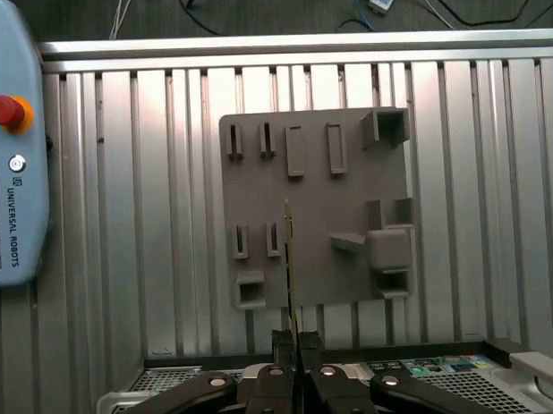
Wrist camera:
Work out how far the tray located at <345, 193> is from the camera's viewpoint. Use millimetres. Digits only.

399

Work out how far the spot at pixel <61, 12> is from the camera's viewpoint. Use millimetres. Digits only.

1267

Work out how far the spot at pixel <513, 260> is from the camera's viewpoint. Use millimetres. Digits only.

413

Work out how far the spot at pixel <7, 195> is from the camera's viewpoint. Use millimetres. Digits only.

350

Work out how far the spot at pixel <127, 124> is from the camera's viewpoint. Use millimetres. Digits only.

399

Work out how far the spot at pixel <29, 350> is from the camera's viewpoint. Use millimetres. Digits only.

380

